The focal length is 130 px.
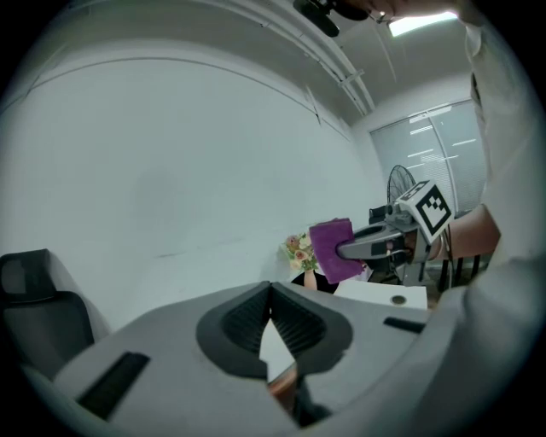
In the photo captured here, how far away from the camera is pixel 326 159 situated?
3.502 ft

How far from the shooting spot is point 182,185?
0.400 m

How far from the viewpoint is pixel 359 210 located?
146.0 cm

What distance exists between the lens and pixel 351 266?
0.595 ft

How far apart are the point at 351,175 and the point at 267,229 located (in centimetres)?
145.4

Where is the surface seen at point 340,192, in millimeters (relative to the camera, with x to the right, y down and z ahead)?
(643, -252, 1146)

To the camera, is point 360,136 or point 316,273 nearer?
point 316,273

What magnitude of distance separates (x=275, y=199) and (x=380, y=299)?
65.0 centimetres

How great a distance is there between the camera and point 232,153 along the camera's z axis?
533 mm

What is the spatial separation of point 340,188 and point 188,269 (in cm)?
132.2

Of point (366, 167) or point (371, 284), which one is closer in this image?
point (371, 284)

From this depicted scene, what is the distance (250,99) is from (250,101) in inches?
0.67

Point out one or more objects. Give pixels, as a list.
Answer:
- cable grommet [398,300]

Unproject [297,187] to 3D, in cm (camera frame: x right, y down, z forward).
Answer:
(14.2, -19.0, 76.2)

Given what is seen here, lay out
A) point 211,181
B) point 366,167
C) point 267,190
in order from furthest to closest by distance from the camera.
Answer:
point 366,167, point 267,190, point 211,181

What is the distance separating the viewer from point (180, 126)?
0.397 metres

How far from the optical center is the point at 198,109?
0.443m

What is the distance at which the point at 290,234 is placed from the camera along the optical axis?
2.238 feet
